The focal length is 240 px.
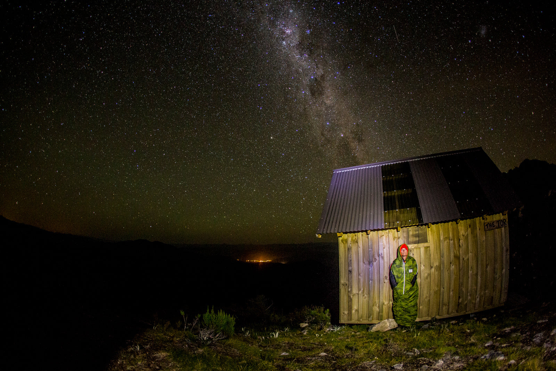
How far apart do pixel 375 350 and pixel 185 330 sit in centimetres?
434

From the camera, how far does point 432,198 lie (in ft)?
25.6

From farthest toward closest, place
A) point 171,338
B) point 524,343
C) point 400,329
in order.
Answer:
point 400,329, point 171,338, point 524,343

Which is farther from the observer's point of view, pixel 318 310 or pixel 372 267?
pixel 318 310

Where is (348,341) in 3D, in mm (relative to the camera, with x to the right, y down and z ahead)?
(1743, 3874, 5984)

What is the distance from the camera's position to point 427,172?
29.5ft

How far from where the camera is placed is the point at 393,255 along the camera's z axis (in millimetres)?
7355

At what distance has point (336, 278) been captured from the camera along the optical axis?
26.0 meters

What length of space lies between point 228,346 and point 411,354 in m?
3.77

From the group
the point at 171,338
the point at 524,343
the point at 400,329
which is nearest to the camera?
the point at 524,343

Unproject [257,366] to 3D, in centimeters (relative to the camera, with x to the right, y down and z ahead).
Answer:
(-38, 330, 441)

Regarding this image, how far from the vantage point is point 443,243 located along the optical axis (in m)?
7.29

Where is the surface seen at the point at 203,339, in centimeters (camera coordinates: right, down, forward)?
(-164, 337, 528)

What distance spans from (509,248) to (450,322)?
3.41 m

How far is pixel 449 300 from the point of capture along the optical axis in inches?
281

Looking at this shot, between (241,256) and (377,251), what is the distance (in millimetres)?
65806

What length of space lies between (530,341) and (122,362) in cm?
673

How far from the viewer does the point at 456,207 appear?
7.30 metres

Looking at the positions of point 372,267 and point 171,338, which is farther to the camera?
point 372,267

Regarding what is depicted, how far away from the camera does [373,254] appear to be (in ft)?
24.8

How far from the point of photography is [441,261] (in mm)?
7230

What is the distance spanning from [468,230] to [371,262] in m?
3.07

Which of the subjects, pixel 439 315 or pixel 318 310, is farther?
pixel 318 310
